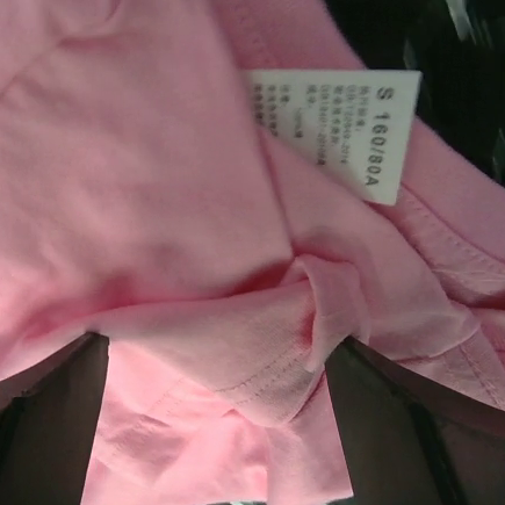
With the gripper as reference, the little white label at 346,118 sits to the right.
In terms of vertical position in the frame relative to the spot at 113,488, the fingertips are further up.
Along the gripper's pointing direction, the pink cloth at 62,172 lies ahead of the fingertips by 2.9 cm.
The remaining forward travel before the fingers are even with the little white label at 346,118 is 1.7 cm.
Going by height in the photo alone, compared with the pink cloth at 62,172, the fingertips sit lower.
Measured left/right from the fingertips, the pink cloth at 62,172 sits 4.5 cm to the left.
